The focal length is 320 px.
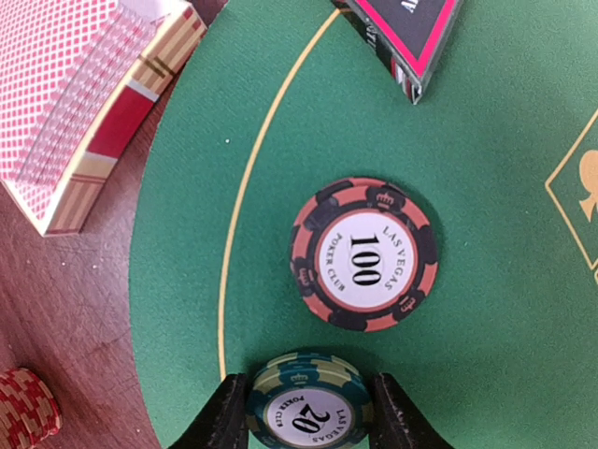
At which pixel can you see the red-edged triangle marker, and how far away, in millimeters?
(406, 38), 79 millimeters

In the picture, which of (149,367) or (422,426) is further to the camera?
(149,367)

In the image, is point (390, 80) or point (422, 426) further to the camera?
point (390, 80)

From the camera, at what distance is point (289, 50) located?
92 mm

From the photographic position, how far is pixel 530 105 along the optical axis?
8.6cm

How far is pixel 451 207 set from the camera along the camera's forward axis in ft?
0.29

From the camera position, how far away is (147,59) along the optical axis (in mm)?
79

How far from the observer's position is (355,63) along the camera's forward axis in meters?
0.09

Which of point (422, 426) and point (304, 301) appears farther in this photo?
point (304, 301)

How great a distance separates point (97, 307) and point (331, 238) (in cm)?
9.3

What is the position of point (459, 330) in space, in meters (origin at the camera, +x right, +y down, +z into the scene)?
(0.051, 0.035, 0.091)

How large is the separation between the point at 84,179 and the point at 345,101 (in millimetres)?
89

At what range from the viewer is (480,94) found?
0.09m

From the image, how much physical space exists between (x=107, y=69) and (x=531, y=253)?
14.5 cm

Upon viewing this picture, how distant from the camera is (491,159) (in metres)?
0.09

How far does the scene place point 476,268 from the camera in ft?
0.29

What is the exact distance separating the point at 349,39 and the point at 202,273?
0.291ft

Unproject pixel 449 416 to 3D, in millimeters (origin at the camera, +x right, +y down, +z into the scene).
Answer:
(53, 71, 92)
